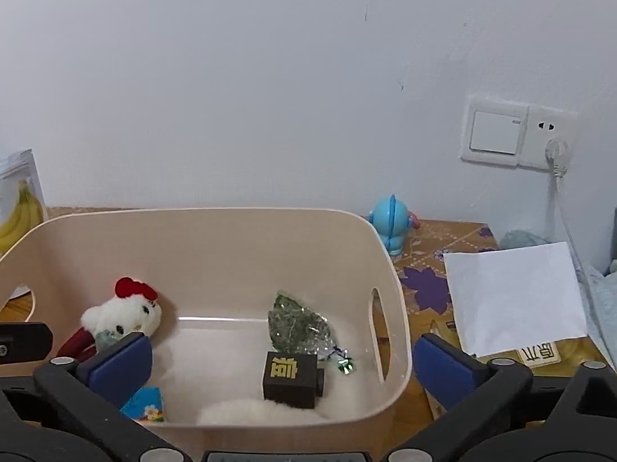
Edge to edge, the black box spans 4 cm.
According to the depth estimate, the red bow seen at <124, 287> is 34 cm from the camera.
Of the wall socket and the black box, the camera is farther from the wall socket.
